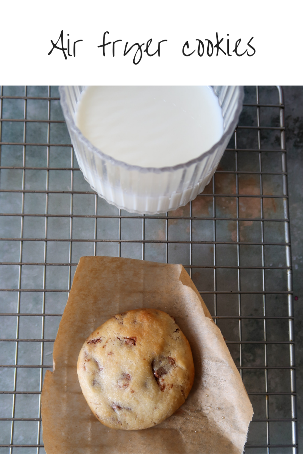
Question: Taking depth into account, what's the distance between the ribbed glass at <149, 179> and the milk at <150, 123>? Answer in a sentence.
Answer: The actual distance between the ribbed glass at <149, 179> and the milk at <150, 123> is close to 3.5 cm.

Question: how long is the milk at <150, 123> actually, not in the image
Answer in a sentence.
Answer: Measured end to end, the milk at <150, 123> is approximately 7.2 cm.

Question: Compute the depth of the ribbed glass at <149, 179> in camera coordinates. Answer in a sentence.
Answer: In camera coordinates, the ribbed glass at <149, 179> has a depth of 21.3 cm.

